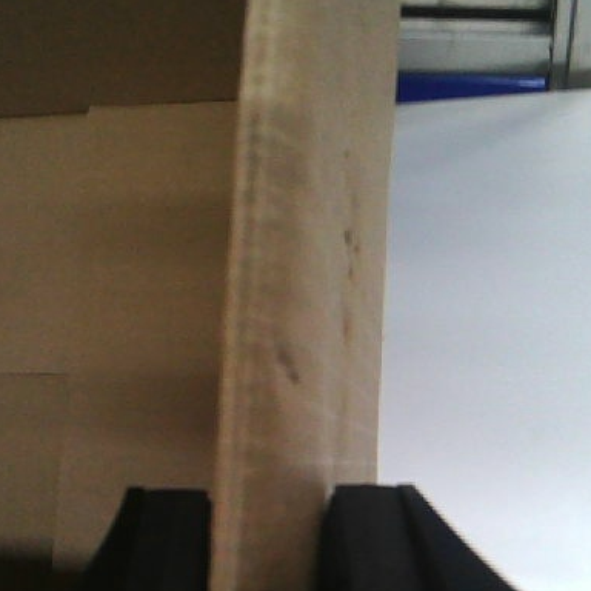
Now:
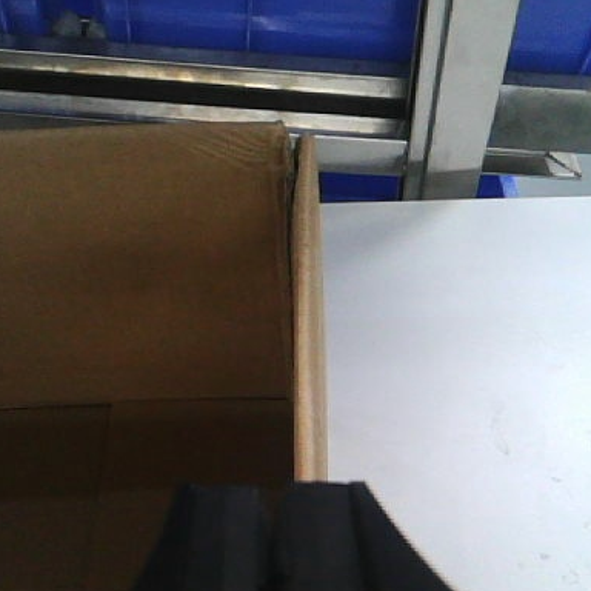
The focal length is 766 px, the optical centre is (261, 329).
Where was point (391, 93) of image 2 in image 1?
[537, 1]
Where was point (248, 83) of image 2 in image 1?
[410, 0]
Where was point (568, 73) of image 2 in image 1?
out of view
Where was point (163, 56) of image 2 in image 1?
out of view
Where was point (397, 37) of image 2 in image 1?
out of view
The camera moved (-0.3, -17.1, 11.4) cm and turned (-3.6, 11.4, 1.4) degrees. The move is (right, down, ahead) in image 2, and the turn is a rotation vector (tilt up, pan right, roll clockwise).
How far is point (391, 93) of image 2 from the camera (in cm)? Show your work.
In image 1: (537, 1)
Lens distortion: small
Corrected for the turn = (537, 1) rotated by (3.6, -11.4, -1.4) degrees = (371, -45)
Shift in y = -45 - 93 = -138 px
Pixels from centre = -45 - 329 = -374 px
Depth = (focal length × move down - pixels from centre × move ahead) / shift = (766 × (-17.1) - (-374) × 11.4) / (-138) = (-13098.6 - (-4263.6)) / (-138) = -8835 / (-138) = 64.0 cm
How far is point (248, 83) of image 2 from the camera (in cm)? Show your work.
In image 1: (410, 0)
Lens distortion: small
Corrected for the turn = (410, 0) rotated by (3.6, -11.4, -1.4) degrees = (249, -54)
Shift in y = -54 - 83 = -137 px
Pixels from centre = -54 - 329 = -383 px
Depth = (focal length × move down - pixels from centre × move ahead) / shift = (766 × (-17.1) - (-383) × 11.4) / (-137) = (-13098.6 - (-4366.2)) / (-137) = -8732.4 / (-137) = 63.7 cm
